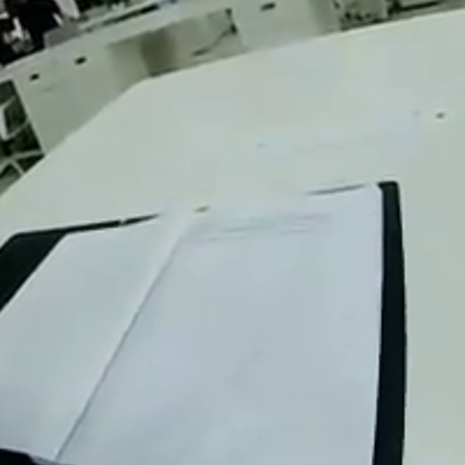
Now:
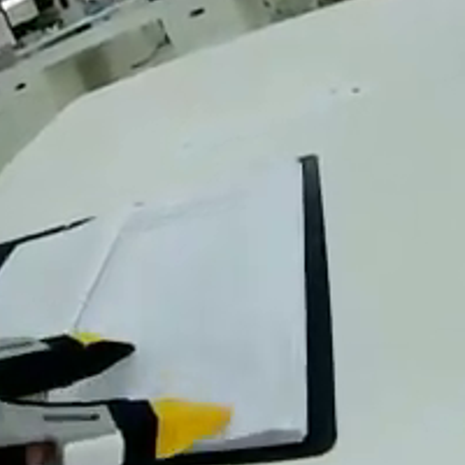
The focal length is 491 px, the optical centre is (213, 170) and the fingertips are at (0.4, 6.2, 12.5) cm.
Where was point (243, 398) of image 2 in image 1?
[303, 447]
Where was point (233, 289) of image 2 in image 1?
[302, 322]
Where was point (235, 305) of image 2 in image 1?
[304, 341]
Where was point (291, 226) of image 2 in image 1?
[369, 257]
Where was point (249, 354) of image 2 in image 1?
[316, 399]
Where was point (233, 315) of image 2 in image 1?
[301, 351]
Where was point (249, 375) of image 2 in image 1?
[314, 423]
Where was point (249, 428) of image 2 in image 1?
out of view
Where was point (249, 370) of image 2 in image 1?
[314, 418]
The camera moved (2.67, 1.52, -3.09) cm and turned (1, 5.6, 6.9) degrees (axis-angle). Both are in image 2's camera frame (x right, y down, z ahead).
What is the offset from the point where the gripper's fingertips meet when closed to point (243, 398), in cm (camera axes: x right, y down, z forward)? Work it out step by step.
Same point in image 1: (303, 447)
Lens distortion: too large to triangulate
Estimated depth ≈ 25.1 cm
Right of the camera ≈ 1.7 cm
Down from the camera ≈ 12.6 cm
From the fingertips = (right, down, depth) - fingertips = (1.7, 12.6, 25.1) - (0.4, 6.2, 12.5) = (1.3, 6.4, 12.6) cm
Is that point where the fingertips would close? no
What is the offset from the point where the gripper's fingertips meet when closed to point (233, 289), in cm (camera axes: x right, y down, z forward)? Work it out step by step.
Same point in image 1: (302, 322)
Lens distortion: too large to triangulate
Estimated depth ≈ 34.2 cm
Right of the camera ≈ 1.5 cm
Down from the camera ≈ 8.5 cm
From the fingertips = (right, down, depth) - fingertips = (1.5, 8.5, 34.2) - (0.4, 6.2, 12.5) = (1.1, 2.3, 21.7) cm
Is that point where the fingertips would close? no
